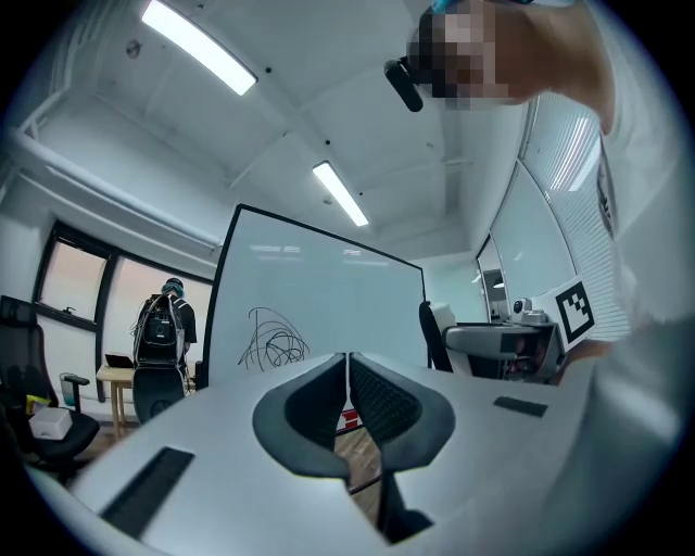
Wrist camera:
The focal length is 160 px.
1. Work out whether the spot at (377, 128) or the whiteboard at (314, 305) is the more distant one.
the spot at (377, 128)
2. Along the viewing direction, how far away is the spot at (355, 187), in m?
2.544 meters
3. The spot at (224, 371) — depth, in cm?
39.1 centimeters
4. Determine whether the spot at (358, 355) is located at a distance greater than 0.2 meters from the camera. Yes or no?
no
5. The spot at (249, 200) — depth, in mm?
2246 millimeters
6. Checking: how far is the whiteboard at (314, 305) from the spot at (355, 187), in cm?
251.7 centimeters
